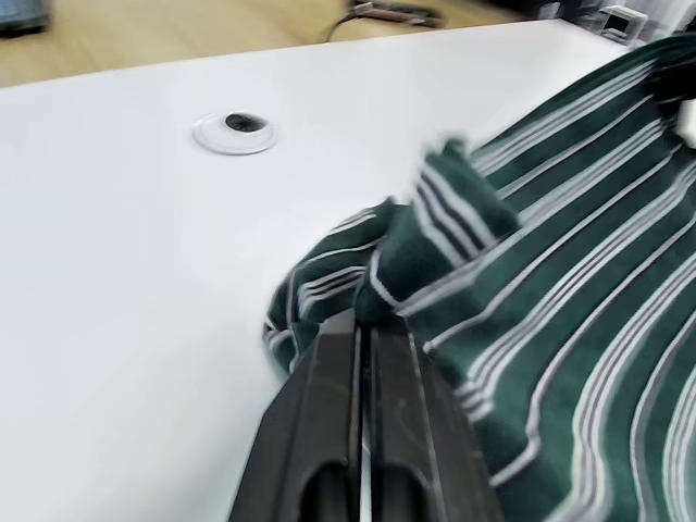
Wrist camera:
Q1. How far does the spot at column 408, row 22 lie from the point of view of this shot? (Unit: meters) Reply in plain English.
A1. The spot at column 408, row 22 is at a depth of 0.476 m.

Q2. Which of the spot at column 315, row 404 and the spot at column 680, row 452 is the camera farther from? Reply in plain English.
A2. In this photo, of the spot at column 315, row 404 and the spot at column 680, row 452, the more distant one is the spot at column 680, row 452.

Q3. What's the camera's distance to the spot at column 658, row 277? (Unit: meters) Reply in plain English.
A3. Relative to the camera, the spot at column 658, row 277 sits at a depth of 0.178 m.

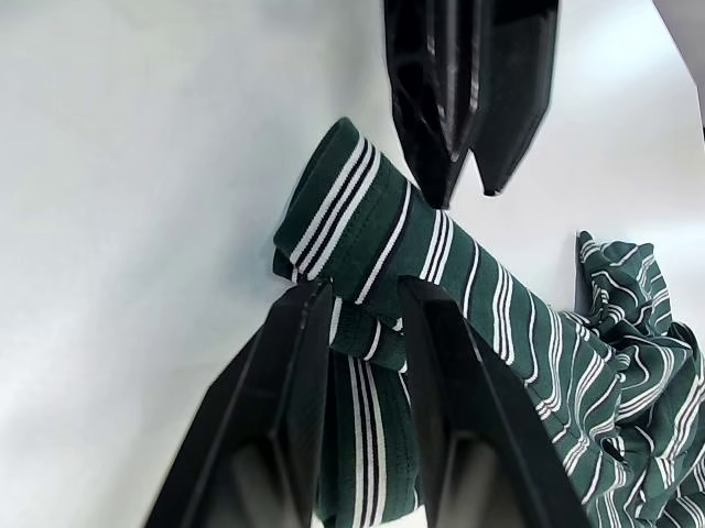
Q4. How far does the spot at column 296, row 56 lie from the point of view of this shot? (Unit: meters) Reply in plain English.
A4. The spot at column 296, row 56 is at a depth of 0.141 m.

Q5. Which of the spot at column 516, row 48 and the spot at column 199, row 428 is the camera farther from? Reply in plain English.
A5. In this photo, of the spot at column 516, row 48 and the spot at column 199, row 428, the more distant one is the spot at column 516, row 48.

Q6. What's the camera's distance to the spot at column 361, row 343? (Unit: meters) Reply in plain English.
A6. Relative to the camera, the spot at column 361, row 343 sits at a depth of 0.107 m.

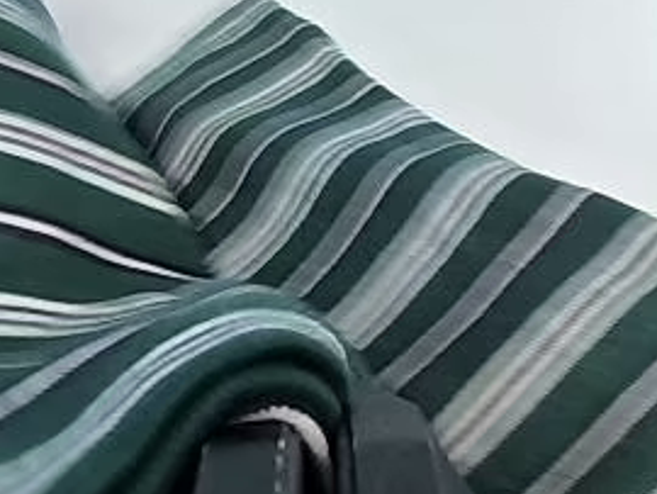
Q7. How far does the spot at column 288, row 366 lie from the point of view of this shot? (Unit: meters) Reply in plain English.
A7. The spot at column 288, row 366 is at a depth of 0.076 m.

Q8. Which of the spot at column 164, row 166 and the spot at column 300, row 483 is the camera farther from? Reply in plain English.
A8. In this photo, of the spot at column 164, row 166 and the spot at column 300, row 483, the more distant one is the spot at column 164, row 166.

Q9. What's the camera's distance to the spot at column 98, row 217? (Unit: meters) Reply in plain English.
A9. Relative to the camera, the spot at column 98, row 217 sits at a depth of 0.171 m.

